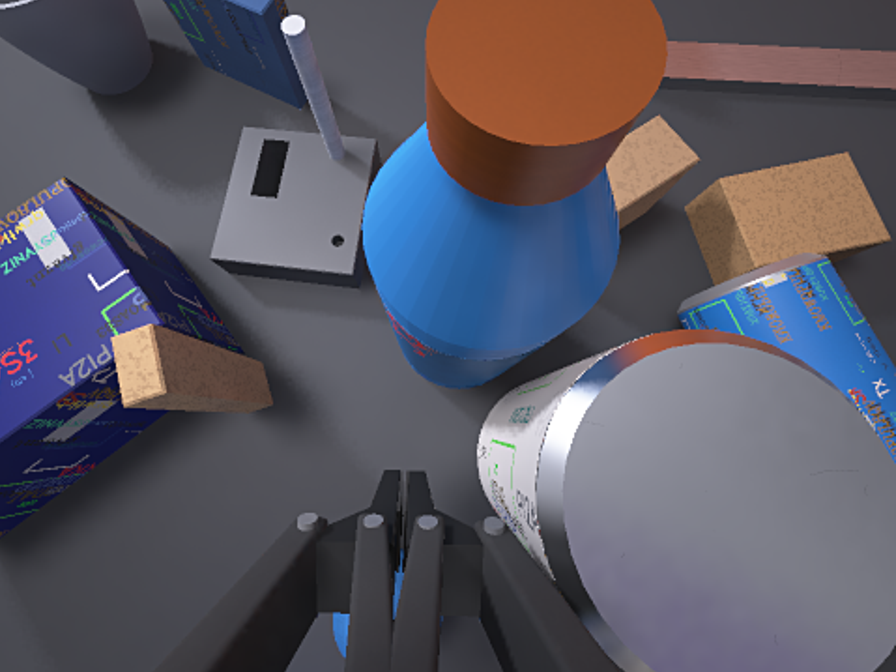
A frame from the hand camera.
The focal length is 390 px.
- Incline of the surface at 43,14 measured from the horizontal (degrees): 86°
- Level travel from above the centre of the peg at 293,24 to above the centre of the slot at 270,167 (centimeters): 3.5 cm
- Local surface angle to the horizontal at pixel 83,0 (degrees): 84°
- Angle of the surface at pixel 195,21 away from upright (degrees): 0°
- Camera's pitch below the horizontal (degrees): 77°
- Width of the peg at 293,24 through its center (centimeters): 0.8 cm
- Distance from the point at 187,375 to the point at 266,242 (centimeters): 8.5 cm
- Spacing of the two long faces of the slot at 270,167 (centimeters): 1.4 cm
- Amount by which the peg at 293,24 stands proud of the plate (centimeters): 6.5 cm
